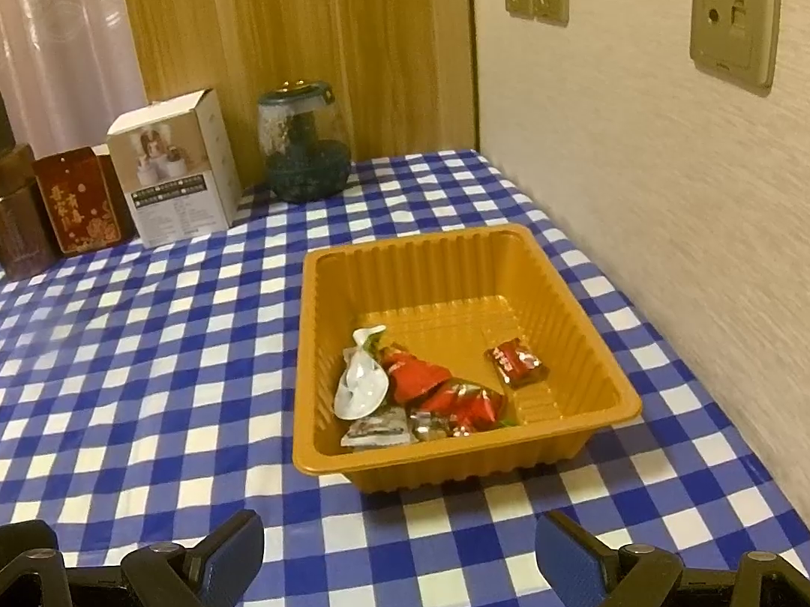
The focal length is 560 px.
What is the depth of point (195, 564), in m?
0.09
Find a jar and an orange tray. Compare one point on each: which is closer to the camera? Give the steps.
Jar: pixel (303, 136), depth ≈ 70.6 cm
Orange tray: pixel (453, 295), depth ≈ 54.2 cm
Compare the depths: 54.2 < 70.6
Closer to the camera: orange tray
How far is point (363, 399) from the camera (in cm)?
39.3
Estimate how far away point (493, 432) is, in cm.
32.8
